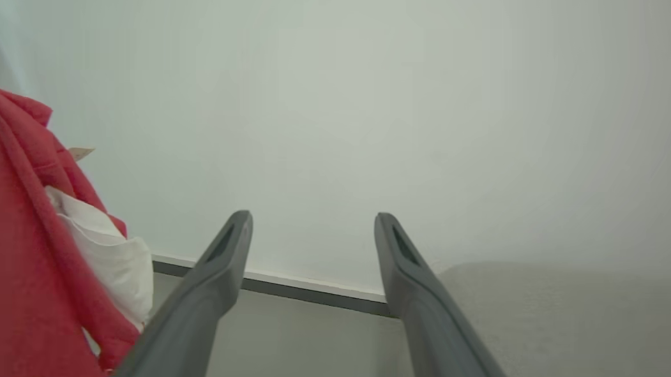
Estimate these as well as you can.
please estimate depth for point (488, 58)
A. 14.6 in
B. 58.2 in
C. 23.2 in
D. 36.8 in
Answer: C. 23.2 in
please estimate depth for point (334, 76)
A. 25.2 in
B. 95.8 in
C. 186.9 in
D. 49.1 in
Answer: A. 25.2 in
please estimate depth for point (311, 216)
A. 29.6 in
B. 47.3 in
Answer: A. 29.6 in
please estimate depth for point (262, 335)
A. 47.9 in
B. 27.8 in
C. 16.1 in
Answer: B. 27.8 in
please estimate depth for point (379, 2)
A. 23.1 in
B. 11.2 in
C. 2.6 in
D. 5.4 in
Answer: A. 23.1 in
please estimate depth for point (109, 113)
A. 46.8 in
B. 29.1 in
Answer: B. 29.1 in
